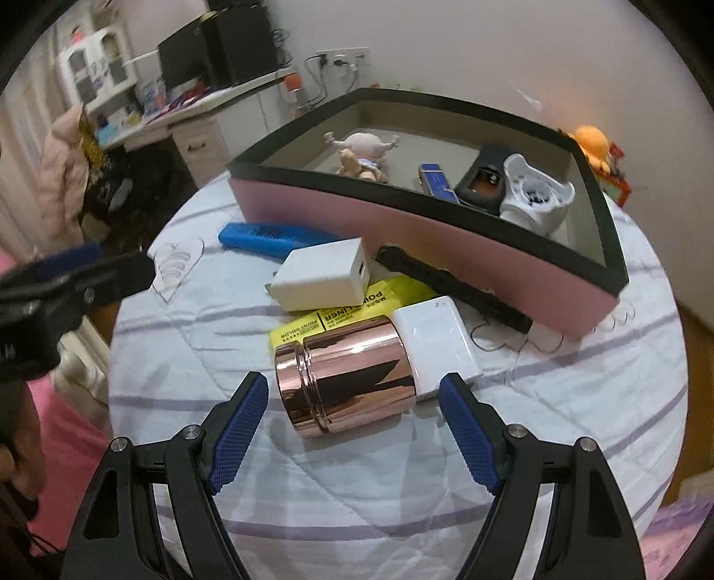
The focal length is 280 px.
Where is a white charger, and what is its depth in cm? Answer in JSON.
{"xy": [321, 274], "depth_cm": 14.0}
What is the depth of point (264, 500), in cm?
10.3
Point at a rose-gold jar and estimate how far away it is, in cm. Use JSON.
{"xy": [346, 363], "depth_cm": 10.5}
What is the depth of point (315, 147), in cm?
25.9
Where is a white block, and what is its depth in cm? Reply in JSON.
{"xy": [440, 339], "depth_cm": 12.9}
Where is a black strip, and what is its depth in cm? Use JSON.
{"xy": [451, 290], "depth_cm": 14.4}
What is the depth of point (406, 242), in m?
0.155
